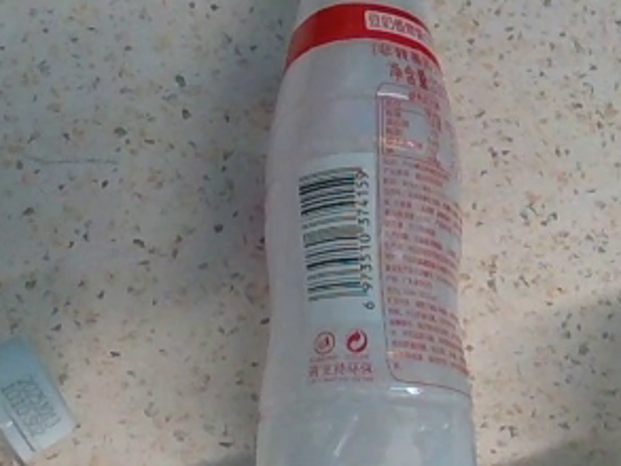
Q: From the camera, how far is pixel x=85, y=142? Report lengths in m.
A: 0.264
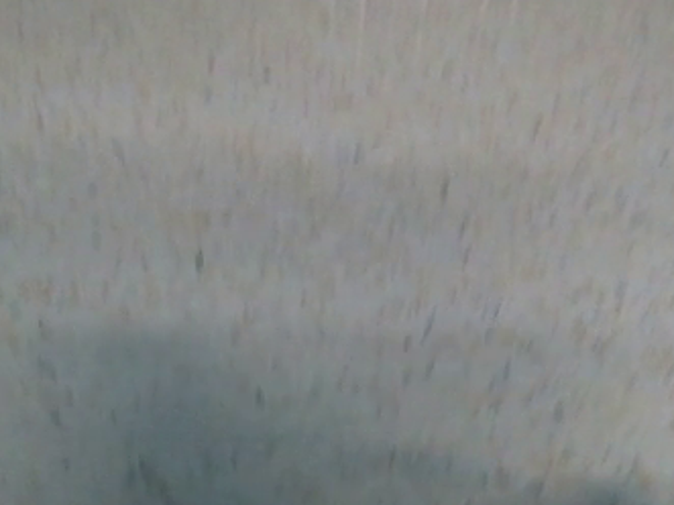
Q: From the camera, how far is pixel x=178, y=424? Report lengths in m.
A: 0.232
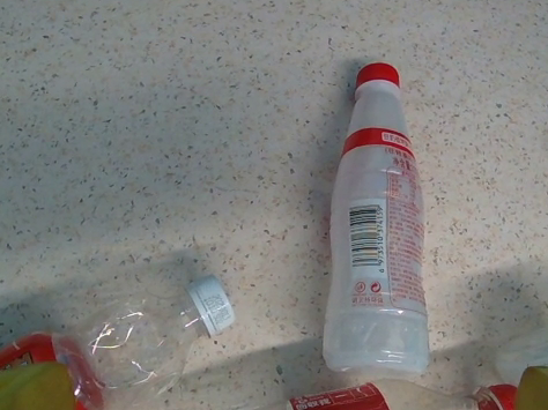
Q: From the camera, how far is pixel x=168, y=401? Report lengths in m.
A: 0.254
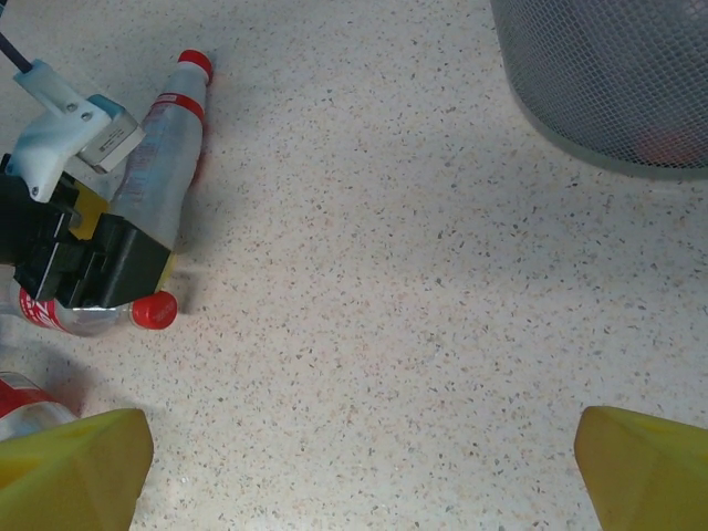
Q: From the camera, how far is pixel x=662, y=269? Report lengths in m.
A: 0.235
